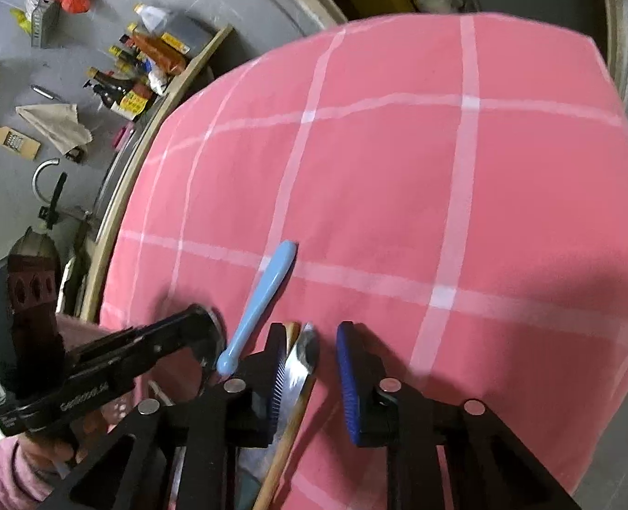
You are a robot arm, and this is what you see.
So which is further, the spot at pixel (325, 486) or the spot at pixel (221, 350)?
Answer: the spot at pixel (221, 350)
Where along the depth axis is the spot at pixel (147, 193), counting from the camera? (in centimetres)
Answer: around 29.3 cm
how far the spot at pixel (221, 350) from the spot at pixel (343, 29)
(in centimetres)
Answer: around 25.1 cm
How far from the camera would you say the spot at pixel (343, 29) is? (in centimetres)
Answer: around 17.4 cm
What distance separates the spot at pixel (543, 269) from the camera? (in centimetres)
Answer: around 7.5 cm
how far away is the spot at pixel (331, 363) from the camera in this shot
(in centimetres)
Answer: around 11.4 cm
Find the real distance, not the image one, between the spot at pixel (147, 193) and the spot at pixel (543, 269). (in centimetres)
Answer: around 36.2 cm
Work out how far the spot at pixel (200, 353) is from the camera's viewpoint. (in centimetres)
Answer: around 16.0 cm
